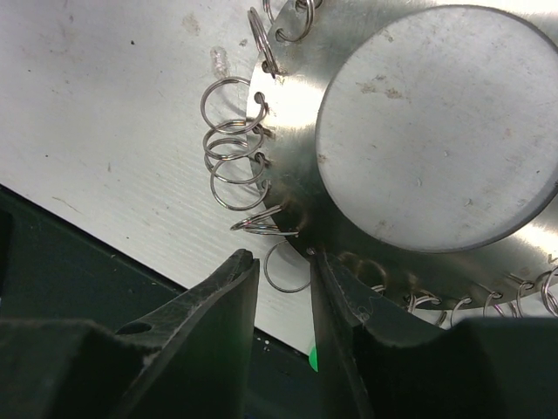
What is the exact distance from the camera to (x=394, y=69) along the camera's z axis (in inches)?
4.96

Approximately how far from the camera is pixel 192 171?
164 mm

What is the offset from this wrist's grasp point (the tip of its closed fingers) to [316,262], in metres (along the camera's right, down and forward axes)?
(0.012, 0.001, -0.013)

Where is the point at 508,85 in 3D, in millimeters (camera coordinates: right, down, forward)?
(74, -40, 119)

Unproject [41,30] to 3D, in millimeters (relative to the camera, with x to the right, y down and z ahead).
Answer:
(-96, -72, 155)

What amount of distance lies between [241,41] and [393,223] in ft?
0.29

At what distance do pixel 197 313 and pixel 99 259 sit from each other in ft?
0.46

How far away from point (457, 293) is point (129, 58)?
162 millimetres

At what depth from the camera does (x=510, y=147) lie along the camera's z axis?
126 mm

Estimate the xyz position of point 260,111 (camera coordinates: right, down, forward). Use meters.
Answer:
(-0.007, -0.037, 0.143)

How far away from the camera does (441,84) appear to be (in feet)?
0.41

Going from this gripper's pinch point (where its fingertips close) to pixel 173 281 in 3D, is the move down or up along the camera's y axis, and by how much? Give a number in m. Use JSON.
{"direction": "down", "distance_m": 0.019}

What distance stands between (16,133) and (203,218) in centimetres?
9.9

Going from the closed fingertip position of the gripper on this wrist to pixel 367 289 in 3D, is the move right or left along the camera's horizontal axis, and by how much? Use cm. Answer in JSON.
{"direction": "right", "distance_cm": 2.2}

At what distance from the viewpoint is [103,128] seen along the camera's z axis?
16.7cm

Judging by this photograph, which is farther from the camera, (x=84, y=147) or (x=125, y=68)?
(x=84, y=147)

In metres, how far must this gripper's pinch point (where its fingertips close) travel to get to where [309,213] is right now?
0.02

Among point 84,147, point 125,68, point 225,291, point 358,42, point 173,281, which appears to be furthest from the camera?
point 173,281

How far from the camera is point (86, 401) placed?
3.5 cm

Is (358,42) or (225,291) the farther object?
(358,42)

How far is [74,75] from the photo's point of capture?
15.9 centimetres

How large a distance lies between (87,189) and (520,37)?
7.30 inches

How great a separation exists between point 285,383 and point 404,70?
0.17m

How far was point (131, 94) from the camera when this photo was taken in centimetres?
15.6

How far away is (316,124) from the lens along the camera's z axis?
0.459ft

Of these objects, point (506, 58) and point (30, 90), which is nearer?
point (506, 58)

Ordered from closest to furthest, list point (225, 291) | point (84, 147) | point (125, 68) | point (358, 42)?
point (225, 291), point (358, 42), point (125, 68), point (84, 147)
